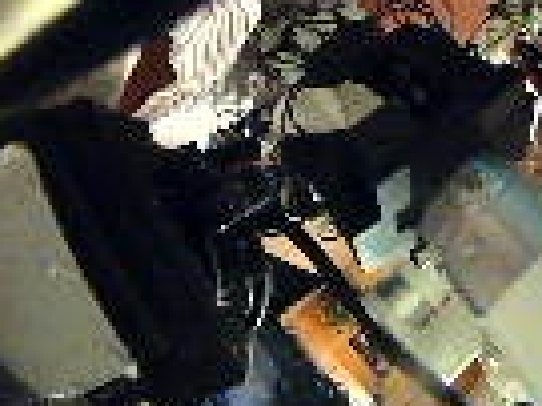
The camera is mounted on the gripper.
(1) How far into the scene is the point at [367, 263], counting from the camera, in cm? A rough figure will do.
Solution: 18 cm
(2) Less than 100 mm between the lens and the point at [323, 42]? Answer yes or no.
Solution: No
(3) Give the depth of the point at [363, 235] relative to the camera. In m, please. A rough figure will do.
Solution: 0.16 m
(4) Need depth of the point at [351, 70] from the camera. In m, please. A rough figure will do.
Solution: 0.20 m
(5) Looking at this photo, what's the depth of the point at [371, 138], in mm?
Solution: 149 mm
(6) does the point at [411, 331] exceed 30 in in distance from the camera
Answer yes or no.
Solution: No
